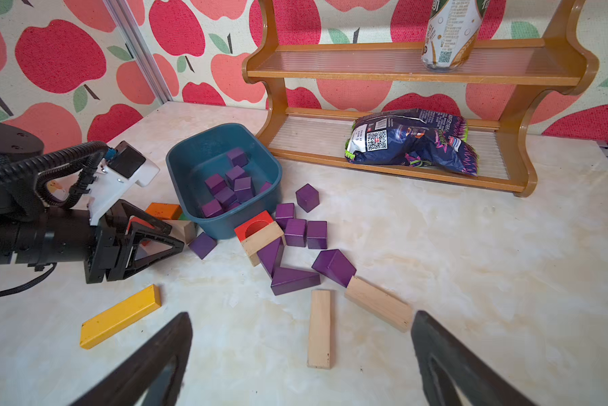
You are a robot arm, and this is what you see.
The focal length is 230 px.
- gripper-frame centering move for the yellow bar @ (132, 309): left by 8.8 inches, down by 6.7 inches
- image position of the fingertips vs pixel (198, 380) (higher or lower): higher
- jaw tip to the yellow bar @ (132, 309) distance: 12.4 inches
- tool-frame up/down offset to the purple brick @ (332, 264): down by 4.7 inches
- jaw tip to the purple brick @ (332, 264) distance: 8.3 inches
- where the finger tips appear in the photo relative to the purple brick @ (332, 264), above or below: below
